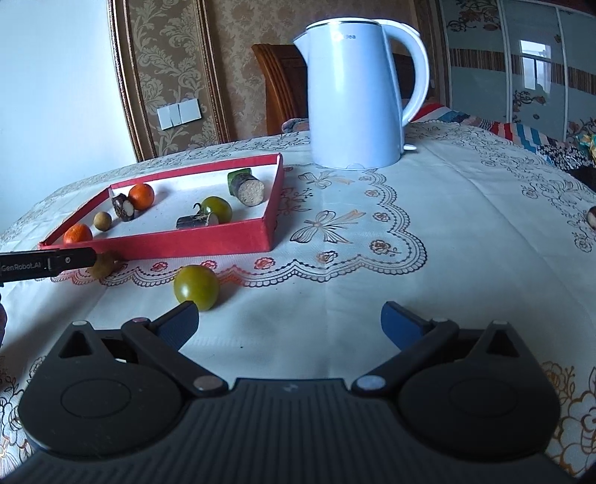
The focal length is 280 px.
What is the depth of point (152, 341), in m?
0.07
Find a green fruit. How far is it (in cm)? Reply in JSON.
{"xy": [196, 287], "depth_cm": 17.8}
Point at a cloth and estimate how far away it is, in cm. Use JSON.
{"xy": [428, 238], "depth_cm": 22.5}
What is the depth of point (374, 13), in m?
1.51
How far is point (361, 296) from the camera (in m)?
0.18
